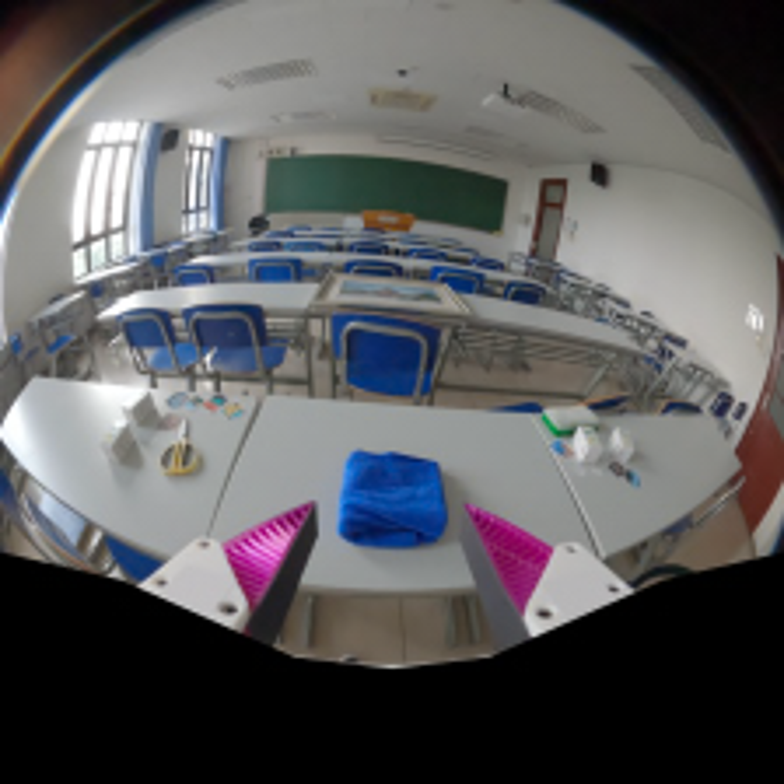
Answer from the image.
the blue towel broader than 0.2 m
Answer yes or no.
no
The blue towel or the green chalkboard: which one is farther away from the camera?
the green chalkboard
